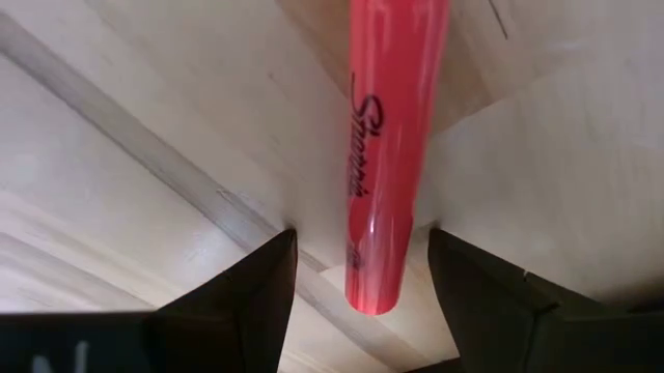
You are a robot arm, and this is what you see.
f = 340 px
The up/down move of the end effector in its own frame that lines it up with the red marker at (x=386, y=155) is 38 mm up.
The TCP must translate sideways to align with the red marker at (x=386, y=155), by 1 mm right.
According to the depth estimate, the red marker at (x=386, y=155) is 71 mm from the camera.
